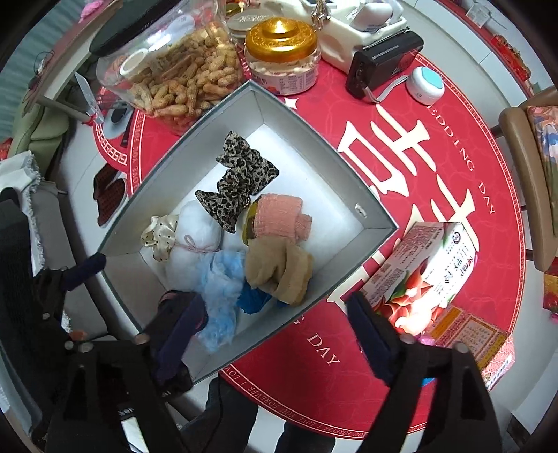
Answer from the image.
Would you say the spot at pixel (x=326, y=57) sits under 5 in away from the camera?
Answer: nope
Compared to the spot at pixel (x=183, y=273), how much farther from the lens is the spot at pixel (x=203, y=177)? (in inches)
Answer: Roughly 2.0 in farther from the camera.
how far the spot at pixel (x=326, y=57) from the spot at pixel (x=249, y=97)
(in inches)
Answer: About 7.0 in apart.
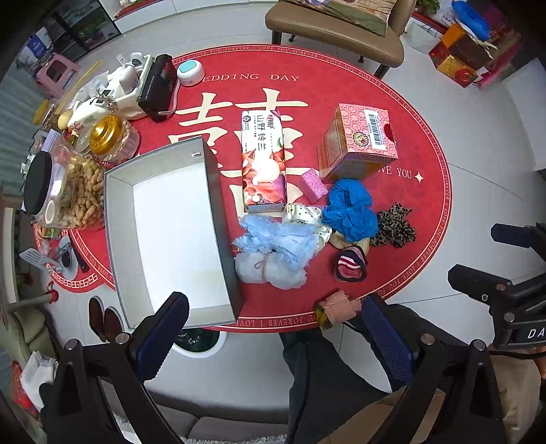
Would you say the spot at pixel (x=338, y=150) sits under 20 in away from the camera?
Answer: yep
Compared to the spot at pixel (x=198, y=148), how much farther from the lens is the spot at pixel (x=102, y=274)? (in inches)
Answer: Roughly 2.4 in farther from the camera.
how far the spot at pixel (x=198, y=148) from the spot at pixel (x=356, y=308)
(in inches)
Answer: About 14.9 in apart.
